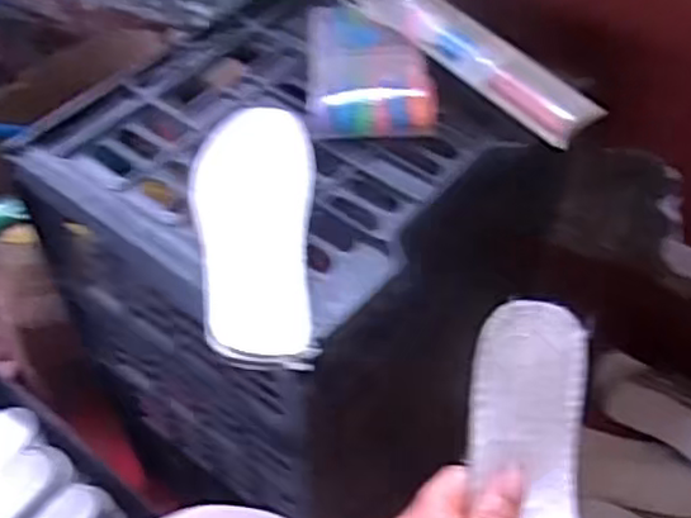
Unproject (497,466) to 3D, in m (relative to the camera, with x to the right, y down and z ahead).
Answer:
(0.067, 0.091, 0.353)

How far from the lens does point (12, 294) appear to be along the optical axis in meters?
0.84

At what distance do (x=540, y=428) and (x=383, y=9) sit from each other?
41.0 centimetres

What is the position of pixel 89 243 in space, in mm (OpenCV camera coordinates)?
(-183, -9, 607)

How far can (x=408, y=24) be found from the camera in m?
0.65

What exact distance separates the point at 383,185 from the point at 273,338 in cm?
16.8

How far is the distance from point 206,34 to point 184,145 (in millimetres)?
130

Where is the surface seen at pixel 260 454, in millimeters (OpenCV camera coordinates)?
(-68, 158, 660)

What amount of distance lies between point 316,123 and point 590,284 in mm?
448

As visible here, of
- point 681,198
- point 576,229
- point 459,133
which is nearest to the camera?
point 459,133

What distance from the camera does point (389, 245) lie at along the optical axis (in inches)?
20.57

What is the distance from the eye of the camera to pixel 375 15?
0.67m

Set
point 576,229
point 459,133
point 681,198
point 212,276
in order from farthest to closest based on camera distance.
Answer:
point 576,229, point 681,198, point 459,133, point 212,276

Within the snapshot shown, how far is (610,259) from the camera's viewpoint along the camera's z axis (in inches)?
35.79

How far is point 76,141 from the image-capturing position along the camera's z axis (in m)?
0.60

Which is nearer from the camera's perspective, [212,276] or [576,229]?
[212,276]

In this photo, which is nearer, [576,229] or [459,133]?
[459,133]

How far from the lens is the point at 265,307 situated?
47.0 cm

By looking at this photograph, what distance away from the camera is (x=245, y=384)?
1.912 feet

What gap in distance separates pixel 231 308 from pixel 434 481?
16.5 centimetres

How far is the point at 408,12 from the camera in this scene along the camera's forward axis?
0.66 metres

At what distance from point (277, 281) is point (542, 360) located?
0.18 meters
